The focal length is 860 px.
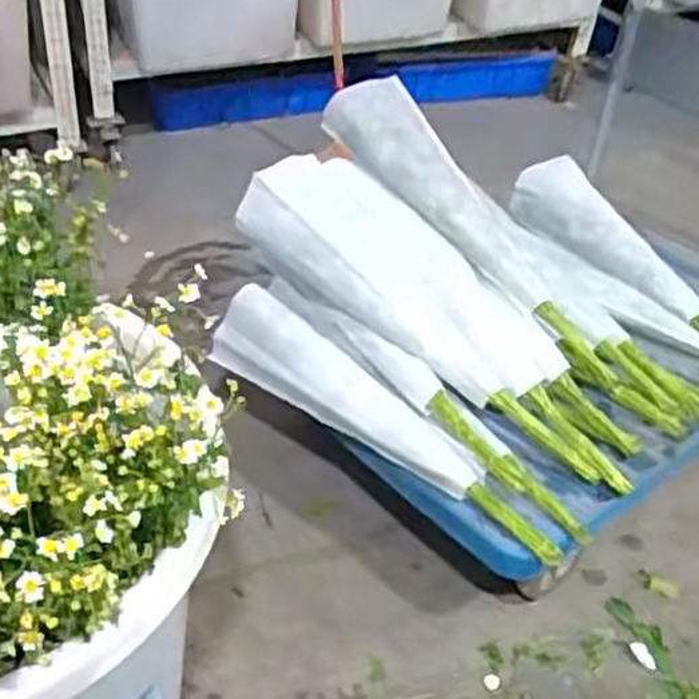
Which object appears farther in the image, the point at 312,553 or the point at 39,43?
the point at 39,43

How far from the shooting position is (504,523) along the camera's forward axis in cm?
118.8

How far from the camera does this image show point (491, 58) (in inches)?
110.37

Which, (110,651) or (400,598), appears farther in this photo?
(400,598)

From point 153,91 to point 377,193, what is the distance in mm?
1265

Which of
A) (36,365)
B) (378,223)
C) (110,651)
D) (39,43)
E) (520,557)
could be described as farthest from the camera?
(39,43)

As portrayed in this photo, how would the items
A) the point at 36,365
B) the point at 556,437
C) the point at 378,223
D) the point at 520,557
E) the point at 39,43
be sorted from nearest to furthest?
the point at 36,365
the point at 520,557
the point at 556,437
the point at 378,223
the point at 39,43

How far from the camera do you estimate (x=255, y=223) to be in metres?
1.370

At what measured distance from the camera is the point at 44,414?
0.515 metres

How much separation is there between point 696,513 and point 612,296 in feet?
1.328

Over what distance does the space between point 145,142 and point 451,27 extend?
38.12 inches

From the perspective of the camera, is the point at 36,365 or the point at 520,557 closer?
the point at 36,365

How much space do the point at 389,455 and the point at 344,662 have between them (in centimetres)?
30.5

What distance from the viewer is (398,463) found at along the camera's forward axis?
1.230 m

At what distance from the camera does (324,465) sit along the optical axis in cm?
147.5

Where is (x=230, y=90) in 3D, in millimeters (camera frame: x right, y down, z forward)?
(-353, -761, 2522)

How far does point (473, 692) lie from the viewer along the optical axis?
4.003 ft

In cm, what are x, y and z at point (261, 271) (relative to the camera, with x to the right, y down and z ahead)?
(-20.9, -18.1, 201.0)

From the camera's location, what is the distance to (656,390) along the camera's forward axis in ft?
4.512

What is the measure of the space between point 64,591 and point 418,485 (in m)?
0.809

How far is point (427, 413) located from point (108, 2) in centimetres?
159.7

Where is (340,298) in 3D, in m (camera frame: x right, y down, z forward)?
(-0.017, -0.079, 1.352)

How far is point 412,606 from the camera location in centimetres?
130.1
